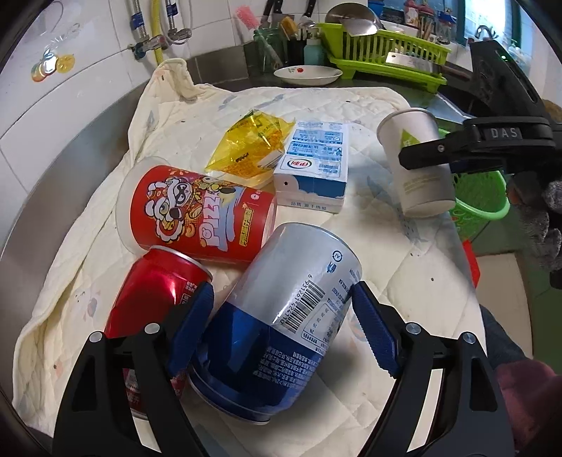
Please estimate how far the red snack cup seen at <200, 210> lies from pixel <239, 91>.
A: 19.6 inches B: 11.3 inches
Answer: A
How far away does the yellow wrapper seen at <249, 143> sit from the point where this was shot?
A: 6.8 inches B: 1.8 inches C: 3.5 inches
Answer: A
Tell me the distance from the camera to the red can seen at <154, 295>.
A: 7.7 inches B: 4.1 inches
Answer: B
Estimate the camera's range to the red snack cup seen at <200, 210>.
A: 2.7 inches B: 5.3 inches
Answer: B
Which is the closer of the two, the quilted cloth seen at <352, 102> or the white plate seen at <307, 74>?
A: the quilted cloth B: the white plate
Answer: A
